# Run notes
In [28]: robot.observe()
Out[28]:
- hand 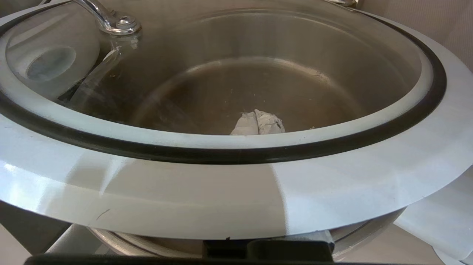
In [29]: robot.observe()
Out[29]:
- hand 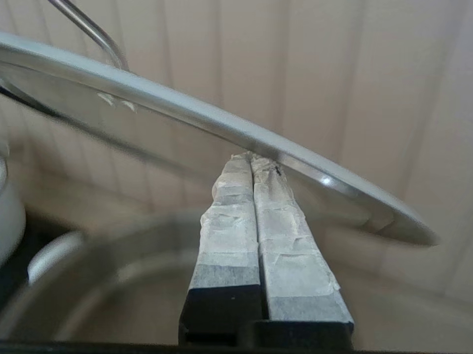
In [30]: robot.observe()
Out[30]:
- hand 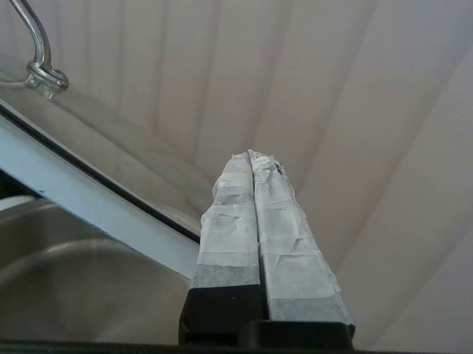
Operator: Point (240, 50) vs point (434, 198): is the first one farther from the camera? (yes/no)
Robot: Yes.
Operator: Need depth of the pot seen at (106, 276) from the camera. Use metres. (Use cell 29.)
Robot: 0.397 m.
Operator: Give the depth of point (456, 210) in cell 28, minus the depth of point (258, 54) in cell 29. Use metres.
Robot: -0.185 m.
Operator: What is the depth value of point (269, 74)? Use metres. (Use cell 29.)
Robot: 0.344 m.
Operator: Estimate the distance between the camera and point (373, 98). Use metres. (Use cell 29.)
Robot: 0.311 m.
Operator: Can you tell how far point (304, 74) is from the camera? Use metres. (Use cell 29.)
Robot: 0.327 m.
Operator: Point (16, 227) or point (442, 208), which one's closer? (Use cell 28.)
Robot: Point (442, 208).
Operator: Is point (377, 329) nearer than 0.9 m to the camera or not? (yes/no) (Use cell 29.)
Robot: Yes.
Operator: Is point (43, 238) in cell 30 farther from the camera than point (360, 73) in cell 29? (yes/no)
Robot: Yes.
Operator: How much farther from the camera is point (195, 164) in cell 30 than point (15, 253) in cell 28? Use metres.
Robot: 0.172 m.
